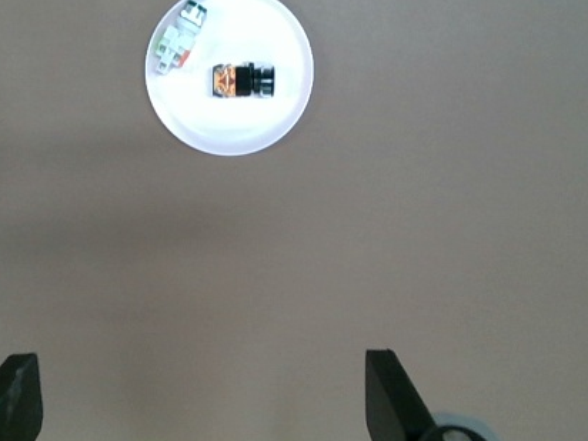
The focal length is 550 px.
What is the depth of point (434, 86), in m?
0.62
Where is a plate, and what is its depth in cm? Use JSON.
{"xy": [250, 29], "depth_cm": 60.9}
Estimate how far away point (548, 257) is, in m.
0.65
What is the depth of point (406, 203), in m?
0.64
